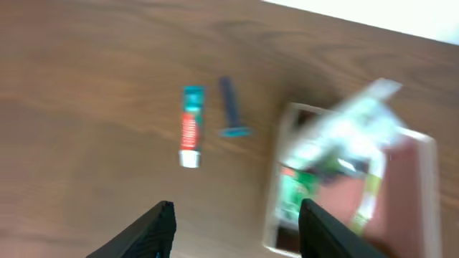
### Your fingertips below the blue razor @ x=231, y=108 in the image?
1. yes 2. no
1. yes

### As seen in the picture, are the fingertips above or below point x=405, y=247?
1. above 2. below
1. above

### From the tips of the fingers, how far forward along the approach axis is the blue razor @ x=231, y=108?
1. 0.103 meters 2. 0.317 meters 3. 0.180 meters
2. 0.317 meters

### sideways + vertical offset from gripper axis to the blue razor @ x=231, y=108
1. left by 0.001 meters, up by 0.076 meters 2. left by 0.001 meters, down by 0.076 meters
2. left by 0.001 meters, down by 0.076 meters

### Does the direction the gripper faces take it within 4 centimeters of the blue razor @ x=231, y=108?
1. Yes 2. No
2. No

